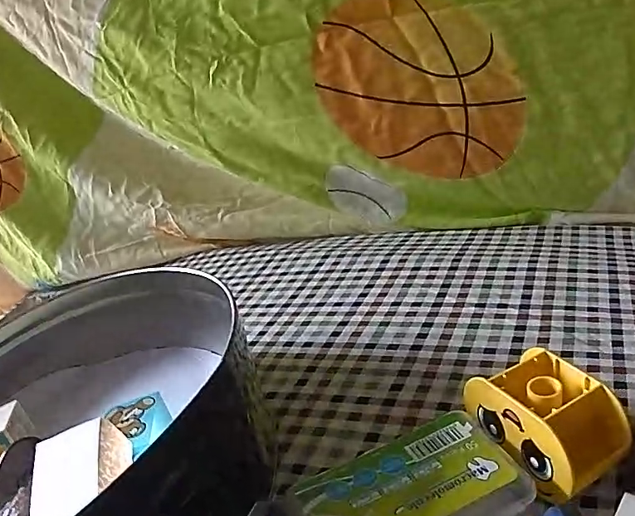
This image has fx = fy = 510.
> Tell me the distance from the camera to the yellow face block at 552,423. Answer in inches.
5.8
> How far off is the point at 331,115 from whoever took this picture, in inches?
15.7
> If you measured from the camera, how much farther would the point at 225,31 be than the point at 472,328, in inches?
4.3
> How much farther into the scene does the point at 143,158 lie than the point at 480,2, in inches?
6.9
